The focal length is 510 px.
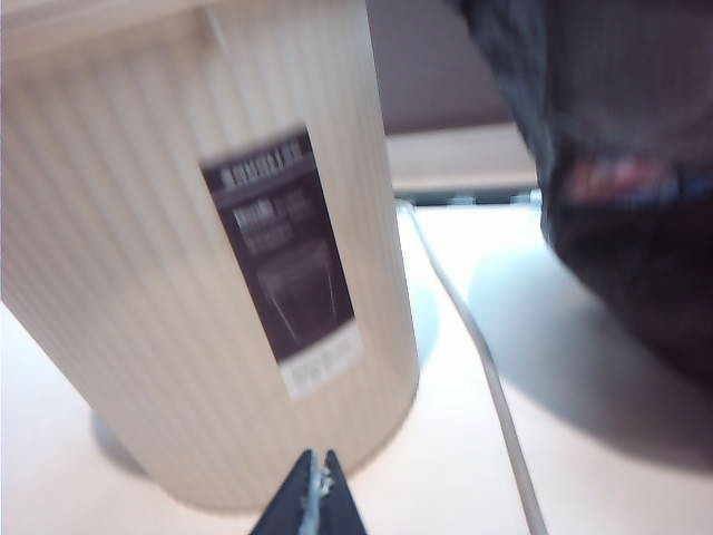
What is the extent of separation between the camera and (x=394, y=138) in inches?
24.68

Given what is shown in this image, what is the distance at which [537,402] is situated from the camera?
296mm

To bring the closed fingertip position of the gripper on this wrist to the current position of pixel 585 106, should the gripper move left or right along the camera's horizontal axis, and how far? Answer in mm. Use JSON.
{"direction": "right", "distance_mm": 88}

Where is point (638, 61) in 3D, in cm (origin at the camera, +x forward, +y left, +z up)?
(15.2, -8.3, 6.1)

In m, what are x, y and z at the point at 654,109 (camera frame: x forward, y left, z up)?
(0.162, -0.093, 0.050)

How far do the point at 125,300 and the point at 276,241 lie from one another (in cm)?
5.9

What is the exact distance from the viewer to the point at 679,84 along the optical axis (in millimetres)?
148

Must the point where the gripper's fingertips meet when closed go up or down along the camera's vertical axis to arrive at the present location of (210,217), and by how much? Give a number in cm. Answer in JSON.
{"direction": "up", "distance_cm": 5.4}

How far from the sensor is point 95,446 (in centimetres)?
35.1

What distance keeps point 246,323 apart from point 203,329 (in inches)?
0.66

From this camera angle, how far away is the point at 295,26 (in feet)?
0.56

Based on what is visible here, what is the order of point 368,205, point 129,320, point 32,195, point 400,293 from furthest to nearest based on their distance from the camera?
1. point 400,293
2. point 368,205
3. point 129,320
4. point 32,195

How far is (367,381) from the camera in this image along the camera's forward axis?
26.5 centimetres

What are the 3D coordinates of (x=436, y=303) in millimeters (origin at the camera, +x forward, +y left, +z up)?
(404, -58, -30)

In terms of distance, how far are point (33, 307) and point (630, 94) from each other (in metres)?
0.23

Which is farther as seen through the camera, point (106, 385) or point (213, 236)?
point (106, 385)

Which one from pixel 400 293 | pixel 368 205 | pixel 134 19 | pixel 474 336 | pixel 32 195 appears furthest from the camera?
pixel 474 336

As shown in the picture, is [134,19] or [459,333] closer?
[134,19]

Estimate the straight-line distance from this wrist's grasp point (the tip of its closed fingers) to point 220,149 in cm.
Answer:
11.5

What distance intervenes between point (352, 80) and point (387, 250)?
0.09 meters

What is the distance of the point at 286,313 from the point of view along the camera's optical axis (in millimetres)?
214

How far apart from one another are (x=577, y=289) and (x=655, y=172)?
0.609 ft

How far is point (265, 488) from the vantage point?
0.26 m

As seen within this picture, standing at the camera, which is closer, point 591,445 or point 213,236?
point 213,236

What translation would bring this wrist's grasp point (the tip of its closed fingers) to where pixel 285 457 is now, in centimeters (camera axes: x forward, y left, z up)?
(15.6, 2.9, -5.8)

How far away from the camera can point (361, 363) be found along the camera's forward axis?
0.26 m

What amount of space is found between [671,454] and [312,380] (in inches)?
7.06
